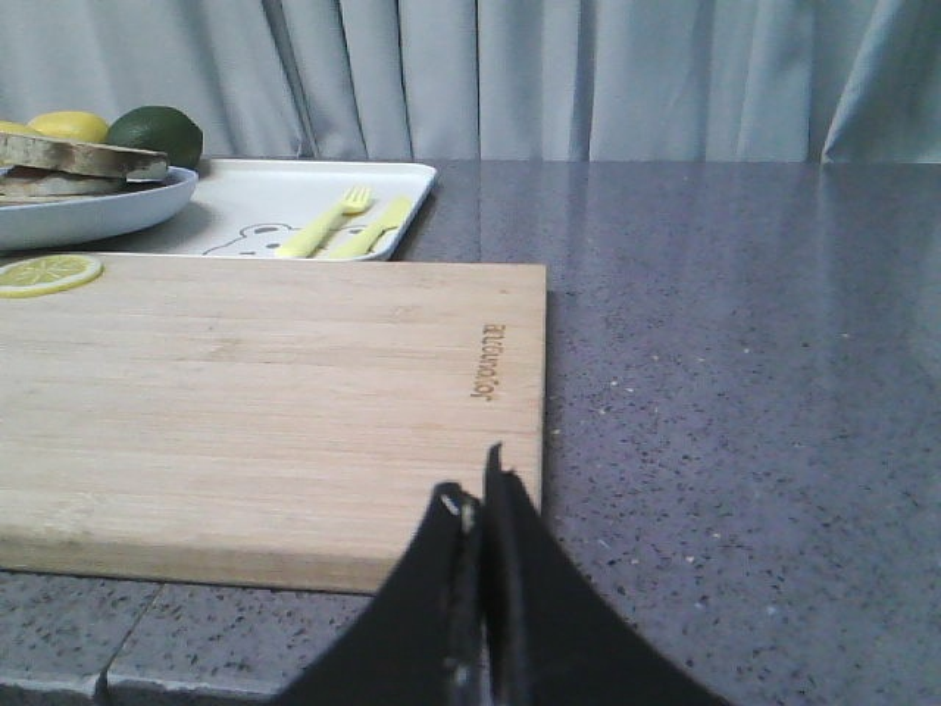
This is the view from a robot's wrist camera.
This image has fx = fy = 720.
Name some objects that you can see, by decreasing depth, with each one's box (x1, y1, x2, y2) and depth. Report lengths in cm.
- yellow lemon: [28, 110, 109, 143], 63.9 cm
- white tray: [96, 159, 437, 260], 58.4 cm
- yellow fork: [275, 185, 371, 257], 58.0 cm
- yellow knife: [323, 196, 412, 259], 55.6 cm
- sandwich: [0, 131, 169, 206], 49.0 cm
- white plate: [0, 168, 198, 252], 43.4 cm
- lemon slice: [0, 254, 103, 299], 40.2 cm
- wooden cutting board: [0, 254, 545, 591], 26.8 cm

